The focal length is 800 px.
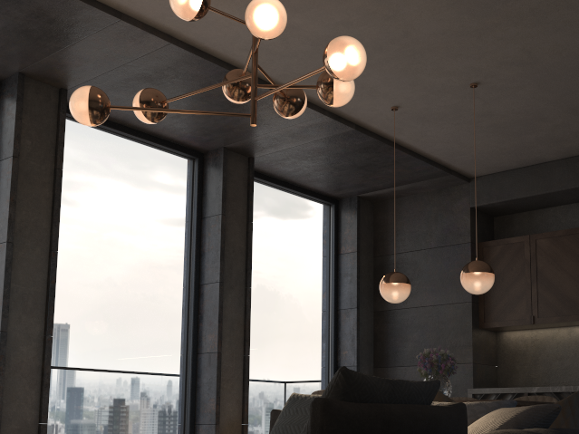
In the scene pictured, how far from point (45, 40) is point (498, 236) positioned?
15.9 feet

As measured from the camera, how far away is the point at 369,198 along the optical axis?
863 centimetres

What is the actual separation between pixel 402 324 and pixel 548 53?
3.61 m

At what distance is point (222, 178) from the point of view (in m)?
7.09

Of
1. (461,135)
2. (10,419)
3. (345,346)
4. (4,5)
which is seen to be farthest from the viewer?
(345,346)

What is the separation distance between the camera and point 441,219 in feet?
26.7

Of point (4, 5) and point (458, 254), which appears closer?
point (4, 5)

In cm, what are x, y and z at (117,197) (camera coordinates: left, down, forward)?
(138, -14, 660)

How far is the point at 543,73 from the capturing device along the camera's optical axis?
5661 mm

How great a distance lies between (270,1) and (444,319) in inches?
192

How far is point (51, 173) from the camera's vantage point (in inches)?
232

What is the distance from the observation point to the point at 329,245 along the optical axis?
851 cm

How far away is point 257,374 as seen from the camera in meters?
7.42

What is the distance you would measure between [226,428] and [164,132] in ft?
8.30

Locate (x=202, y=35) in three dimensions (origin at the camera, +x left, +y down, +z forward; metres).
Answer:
(0.55, -1.14, 5.30)

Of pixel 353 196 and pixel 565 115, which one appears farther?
pixel 353 196

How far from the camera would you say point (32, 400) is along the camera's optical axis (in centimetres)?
545

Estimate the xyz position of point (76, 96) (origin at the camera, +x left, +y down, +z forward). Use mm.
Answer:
(992, -556, 3908)

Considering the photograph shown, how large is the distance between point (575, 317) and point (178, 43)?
4234mm

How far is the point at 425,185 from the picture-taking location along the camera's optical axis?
8.10m

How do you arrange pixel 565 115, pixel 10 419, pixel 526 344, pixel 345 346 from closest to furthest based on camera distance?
pixel 10 419 → pixel 565 115 → pixel 526 344 → pixel 345 346

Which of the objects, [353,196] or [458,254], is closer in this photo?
[458,254]

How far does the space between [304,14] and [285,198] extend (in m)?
3.30
